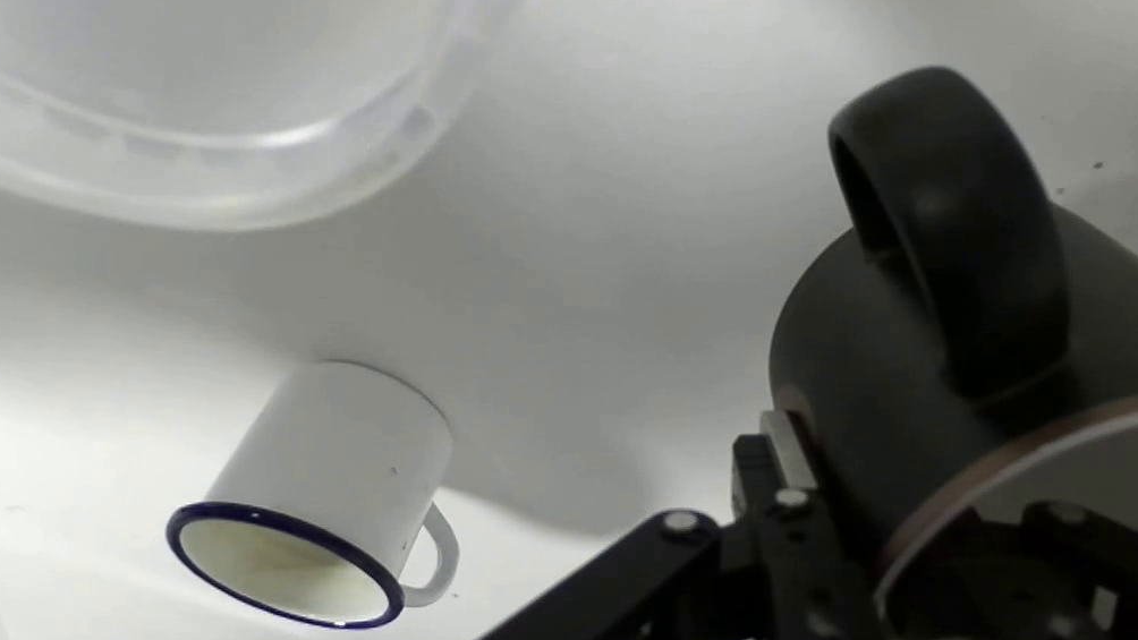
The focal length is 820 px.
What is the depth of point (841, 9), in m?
0.200
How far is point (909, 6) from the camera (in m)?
0.197
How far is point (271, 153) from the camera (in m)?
0.263
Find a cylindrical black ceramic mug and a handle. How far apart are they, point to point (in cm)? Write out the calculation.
Cylindrical black ceramic mug: pixel (1007, 373), depth ~ 11.6 cm
Handle: pixel (947, 203), depth ~ 10.9 cm
Difference in the image plane ~ 2.5 cm
Depth difference = 11.6 - 10.9 = 0.7 cm
Total distance = sqrt(difference in the image plane**2 + depth difference**2) = sqrt(2.5**2 + 0.7**2) = 2.6 cm
